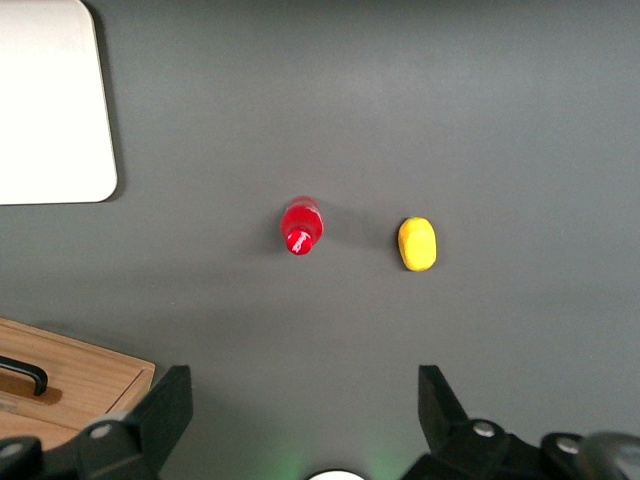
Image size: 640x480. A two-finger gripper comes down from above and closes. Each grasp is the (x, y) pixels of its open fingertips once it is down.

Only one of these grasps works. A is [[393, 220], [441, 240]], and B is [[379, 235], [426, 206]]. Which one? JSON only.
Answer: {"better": "A", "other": "slips"}

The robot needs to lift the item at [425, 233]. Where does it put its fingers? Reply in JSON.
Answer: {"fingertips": [[391, 243], [437, 242]]}

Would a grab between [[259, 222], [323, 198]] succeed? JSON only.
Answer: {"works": false, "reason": "misses"}

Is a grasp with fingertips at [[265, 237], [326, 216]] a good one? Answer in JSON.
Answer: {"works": true}

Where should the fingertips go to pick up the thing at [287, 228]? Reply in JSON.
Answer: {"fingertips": [[266, 241], [330, 221]]}

